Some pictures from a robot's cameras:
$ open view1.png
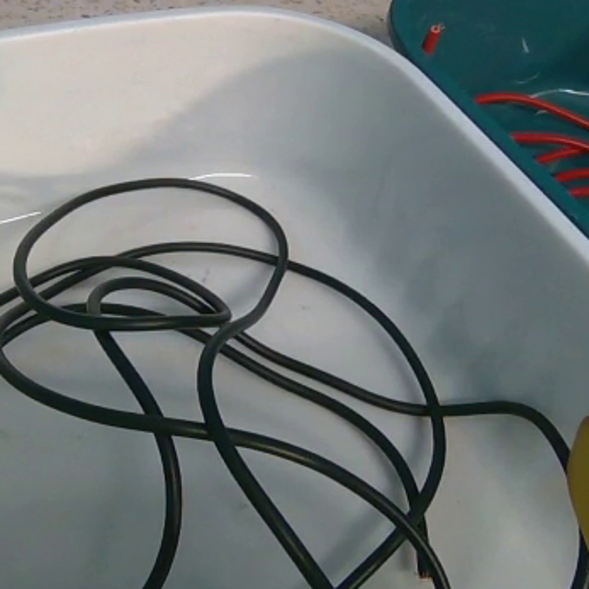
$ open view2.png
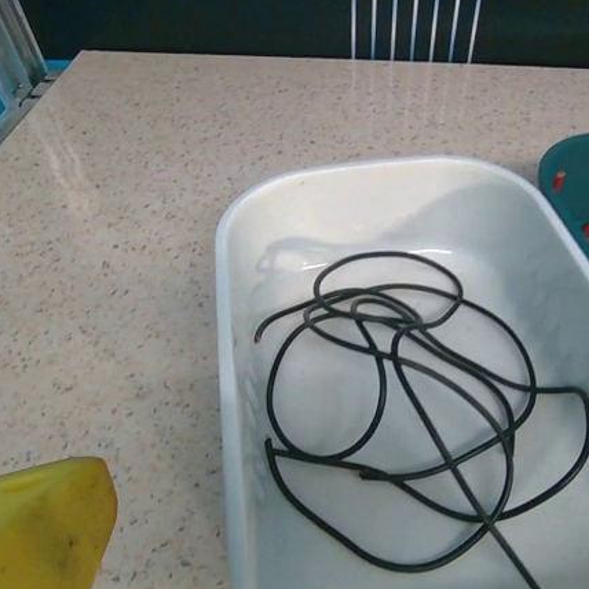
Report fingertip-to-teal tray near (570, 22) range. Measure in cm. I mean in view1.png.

25.8 centimeters.

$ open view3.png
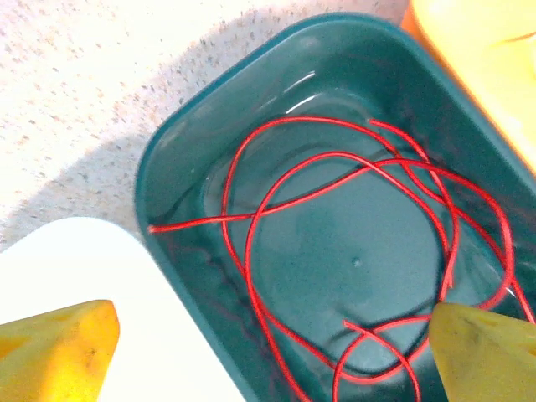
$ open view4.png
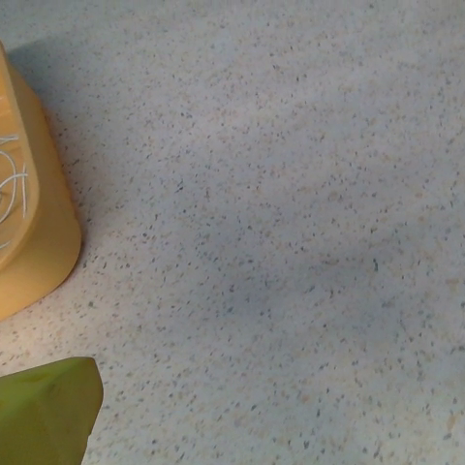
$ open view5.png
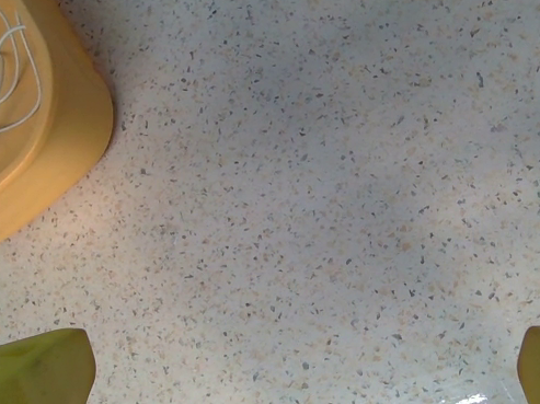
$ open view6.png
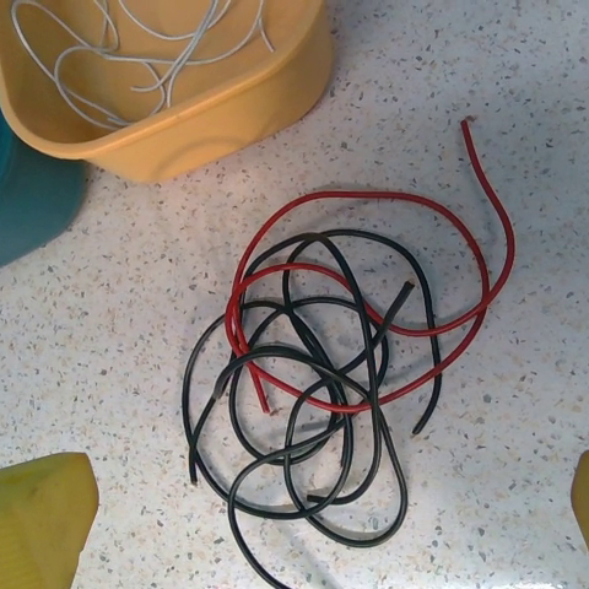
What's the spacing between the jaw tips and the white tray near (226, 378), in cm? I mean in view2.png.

11.5 centimeters.

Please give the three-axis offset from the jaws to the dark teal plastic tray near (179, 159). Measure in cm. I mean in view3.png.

Left 5.3 centimeters, up 1.0 centimeters, forward 10.6 centimeters.

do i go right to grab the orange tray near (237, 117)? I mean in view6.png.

No.

